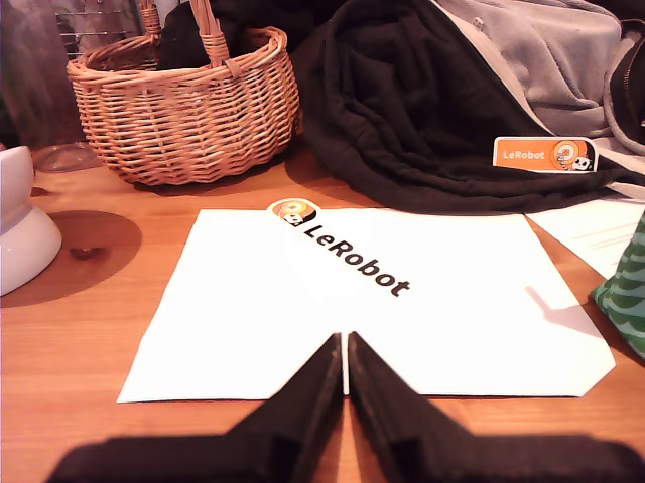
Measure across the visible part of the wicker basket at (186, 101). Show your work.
Real span ≈ 21.0 cm
Edge pixels: (79, 111), (292, 67)
Apparent span = √((292 − 79)² + (111 − 67)²) = 217 px
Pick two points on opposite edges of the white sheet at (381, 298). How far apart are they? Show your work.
Real span ≈ 29.5 cm
Edge pixels: (161, 302), (573, 296)
Apparent span = √((573 − 161)² + (302 − 296)²) = 412 px
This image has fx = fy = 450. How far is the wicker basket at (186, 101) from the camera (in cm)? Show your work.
Depth = focal length × real span / apparent span = 450 × 21.0 / 217 = 43.5 cm
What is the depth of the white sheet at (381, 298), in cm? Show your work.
Depth = focal length × real span / apparent span = 450 × 29.5 / 412 = 32.2 cm
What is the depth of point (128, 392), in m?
0.269
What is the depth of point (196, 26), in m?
0.483
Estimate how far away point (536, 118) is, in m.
0.482
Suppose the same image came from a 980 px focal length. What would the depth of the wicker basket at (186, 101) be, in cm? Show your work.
Depth = focal length × real span / apparent span = 980 × 21.0 / 217 = 94.8 cm
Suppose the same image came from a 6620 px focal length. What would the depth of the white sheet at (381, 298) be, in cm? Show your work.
Depth = focal length × real span / apparent span = 6620 × 29.5 / 412 = 474.0 cm
